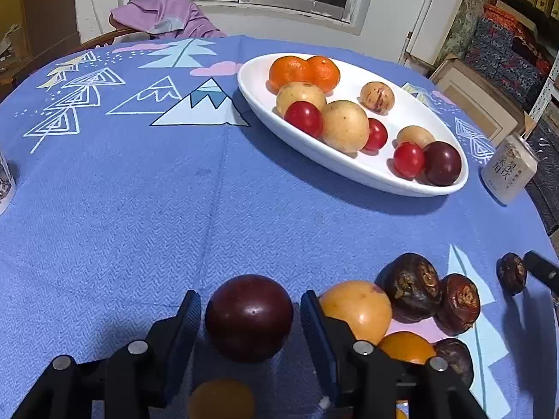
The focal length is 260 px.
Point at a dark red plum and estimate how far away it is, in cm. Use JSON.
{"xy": [249, 318], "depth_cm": 9.9}
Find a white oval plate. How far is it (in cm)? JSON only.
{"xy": [361, 171], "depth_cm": 15.5}
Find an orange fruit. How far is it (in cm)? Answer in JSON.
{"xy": [356, 310], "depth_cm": 10.8}
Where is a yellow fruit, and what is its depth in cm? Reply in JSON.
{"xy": [220, 409], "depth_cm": 8.8}
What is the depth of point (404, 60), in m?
1.046
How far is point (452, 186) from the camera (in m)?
0.162
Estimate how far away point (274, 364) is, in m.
0.119
